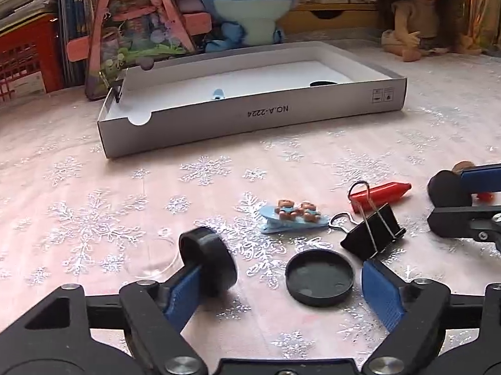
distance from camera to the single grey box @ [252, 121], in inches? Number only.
11.8

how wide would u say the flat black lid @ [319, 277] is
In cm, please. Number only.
3.4

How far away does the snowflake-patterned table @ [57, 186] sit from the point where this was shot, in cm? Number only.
23.8

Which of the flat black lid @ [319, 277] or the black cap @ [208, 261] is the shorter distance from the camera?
black cap

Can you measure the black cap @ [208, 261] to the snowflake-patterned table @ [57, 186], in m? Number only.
0.188

